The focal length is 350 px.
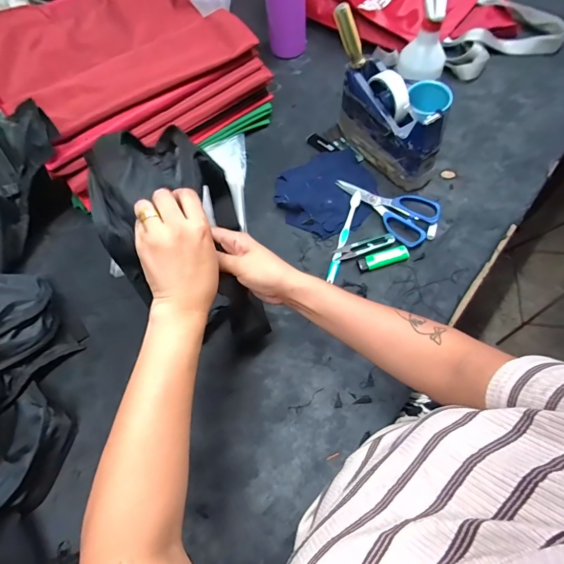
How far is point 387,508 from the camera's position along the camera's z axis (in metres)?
0.232

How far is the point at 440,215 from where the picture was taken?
57.1 centimetres

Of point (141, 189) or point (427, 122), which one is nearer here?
point (141, 189)

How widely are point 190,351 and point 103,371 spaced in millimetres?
250

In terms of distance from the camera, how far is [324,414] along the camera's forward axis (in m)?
0.451

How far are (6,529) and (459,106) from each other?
0.962m

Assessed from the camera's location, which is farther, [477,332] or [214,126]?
[477,332]

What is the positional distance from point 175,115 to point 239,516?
602 millimetres

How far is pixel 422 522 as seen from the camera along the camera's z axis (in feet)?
0.647

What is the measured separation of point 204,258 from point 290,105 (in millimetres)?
517

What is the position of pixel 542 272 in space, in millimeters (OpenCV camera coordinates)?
(1044, -32, 1366)

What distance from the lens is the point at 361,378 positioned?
469 millimetres

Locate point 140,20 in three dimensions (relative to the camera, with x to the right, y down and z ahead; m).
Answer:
(-0.266, -0.491, 0.724)

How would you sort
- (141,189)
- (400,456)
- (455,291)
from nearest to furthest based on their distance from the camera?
(400,456)
(141,189)
(455,291)

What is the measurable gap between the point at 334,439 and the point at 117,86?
2.005 feet

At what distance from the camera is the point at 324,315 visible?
382 millimetres

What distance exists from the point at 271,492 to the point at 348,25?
0.662 m

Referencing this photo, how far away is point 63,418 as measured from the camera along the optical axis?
1.484ft

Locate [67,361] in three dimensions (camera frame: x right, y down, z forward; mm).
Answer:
(-309, 118, 515)

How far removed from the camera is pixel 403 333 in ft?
1.177

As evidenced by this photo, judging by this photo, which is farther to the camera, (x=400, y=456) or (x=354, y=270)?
(x=354, y=270)

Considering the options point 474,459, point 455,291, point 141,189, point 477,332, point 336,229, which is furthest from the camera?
point 477,332

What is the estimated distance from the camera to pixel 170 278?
1.064 ft
